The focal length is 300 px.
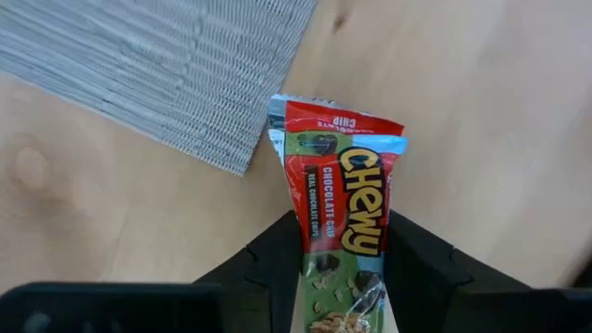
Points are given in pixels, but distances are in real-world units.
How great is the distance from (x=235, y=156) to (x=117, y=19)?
0.058 metres

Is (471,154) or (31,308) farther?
(471,154)

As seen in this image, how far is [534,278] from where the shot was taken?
139 mm

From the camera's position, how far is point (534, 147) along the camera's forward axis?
121 mm

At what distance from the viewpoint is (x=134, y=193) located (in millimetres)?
114

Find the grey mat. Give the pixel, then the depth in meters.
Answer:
(157, 74), 0.103 meters

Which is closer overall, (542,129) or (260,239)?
(260,239)

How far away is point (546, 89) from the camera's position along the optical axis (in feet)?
0.377

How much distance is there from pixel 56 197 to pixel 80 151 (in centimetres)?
2.1

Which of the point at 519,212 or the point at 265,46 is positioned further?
the point at 519,212

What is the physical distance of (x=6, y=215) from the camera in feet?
0.369

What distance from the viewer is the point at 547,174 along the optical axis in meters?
0.125

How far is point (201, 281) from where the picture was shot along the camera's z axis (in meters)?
0.060

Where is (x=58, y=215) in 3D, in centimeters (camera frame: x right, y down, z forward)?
(-8.9, 1.8, 11.4)

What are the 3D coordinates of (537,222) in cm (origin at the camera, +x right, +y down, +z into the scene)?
(10.6, 2.5, 13.1)

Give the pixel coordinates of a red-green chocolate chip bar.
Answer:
(339, 204)

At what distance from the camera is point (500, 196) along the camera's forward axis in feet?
0.413

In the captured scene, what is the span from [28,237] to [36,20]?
0.078 meters

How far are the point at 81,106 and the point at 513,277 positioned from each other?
0.192 m
